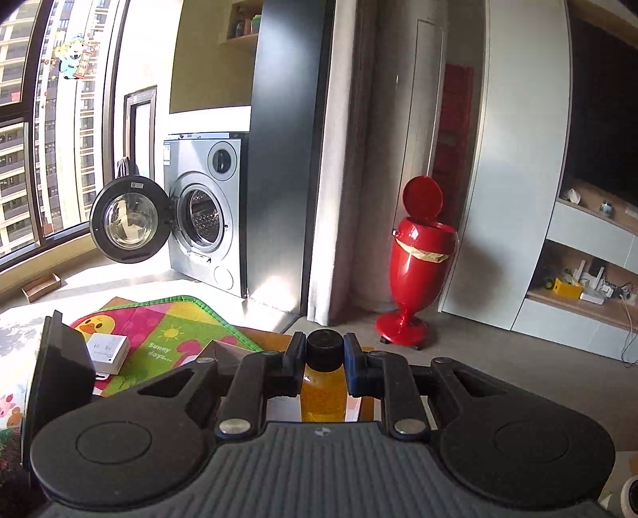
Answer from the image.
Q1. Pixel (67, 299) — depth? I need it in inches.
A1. That's 50.9 inches.

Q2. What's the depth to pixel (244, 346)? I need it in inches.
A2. I'd say 17.3 inches.

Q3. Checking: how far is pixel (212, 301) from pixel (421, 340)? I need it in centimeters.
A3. Roughly 106.9 centimeters.

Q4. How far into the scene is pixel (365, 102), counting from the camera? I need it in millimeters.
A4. Roughly 1085 millimeters from the viewpoint.

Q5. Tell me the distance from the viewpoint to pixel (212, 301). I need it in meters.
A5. Close to 1.495 meters.

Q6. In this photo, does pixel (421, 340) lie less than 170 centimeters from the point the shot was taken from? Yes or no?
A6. Yes

